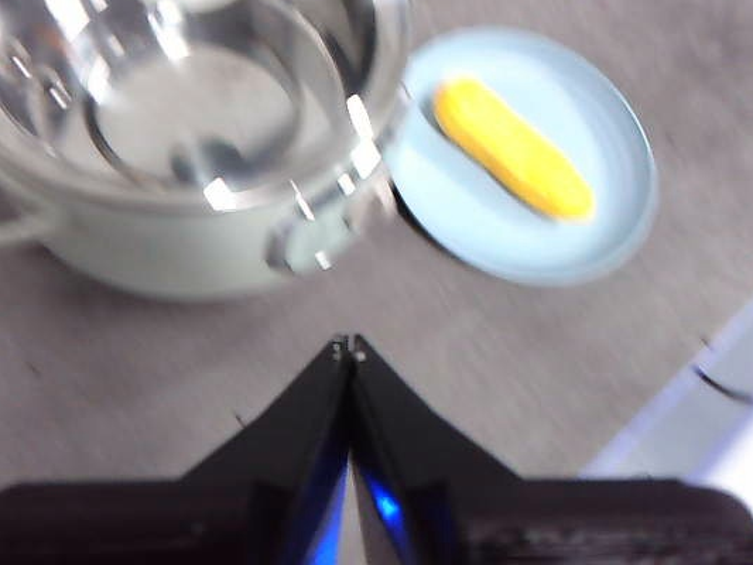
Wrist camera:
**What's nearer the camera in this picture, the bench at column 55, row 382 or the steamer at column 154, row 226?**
steamer

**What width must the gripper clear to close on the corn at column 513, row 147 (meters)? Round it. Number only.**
0.04

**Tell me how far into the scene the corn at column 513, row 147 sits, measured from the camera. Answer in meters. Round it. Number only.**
0.45

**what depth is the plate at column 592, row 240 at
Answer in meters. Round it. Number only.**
0.46

